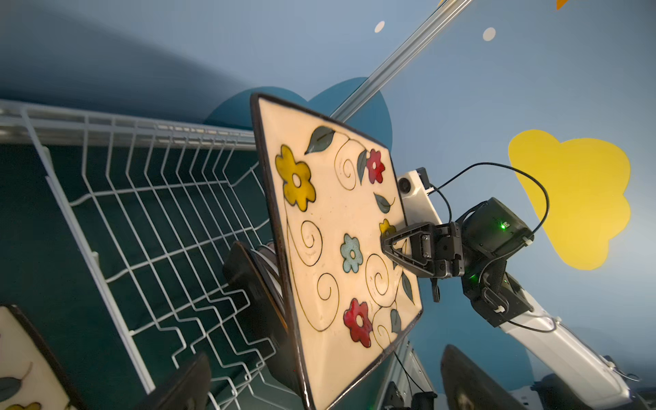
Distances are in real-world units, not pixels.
- How far is pixel (x=332, y=272) located from pixel (x=426, y=110)? Round it. Don't use digits.
- twenty-five inches
- How far is pixel (x=214, y=296) located from pixel (x=198, y=132)? Round it. Don't use digits.
- ten inches
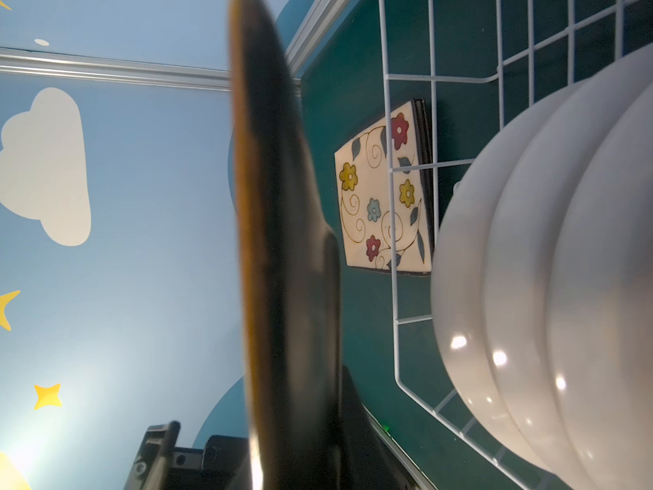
- How far is pixel (x=614, y=212) located from pixel (x=205, y=261)? Round it. Don't use digits.
- twenty-nine inches
- How far is pixel (x=618, y=212) located from pixel (x=18, y=215)? Round it. Don't use digits.
- thirty-three inches
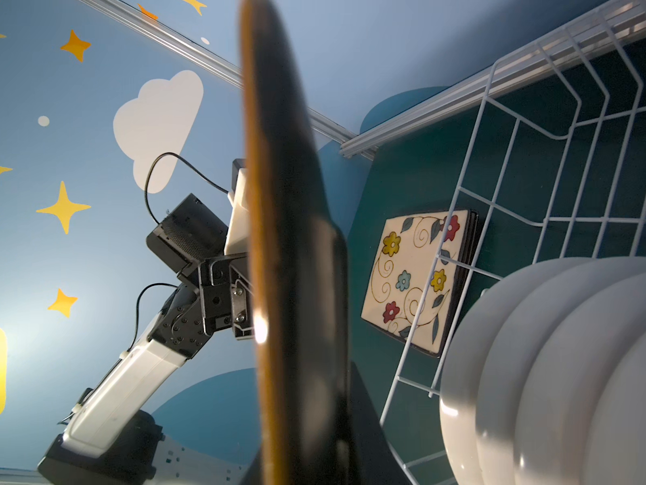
- How far is pixel (x=351, y=173) located from pixel (x=42, y=415)? Round it. Don't use digits.
- thirty-eight inches
- How far is pixel (x=191, y=152) located from pixel (x=160, y=376)? Round it. Don't use digits.
- twenty-one inches
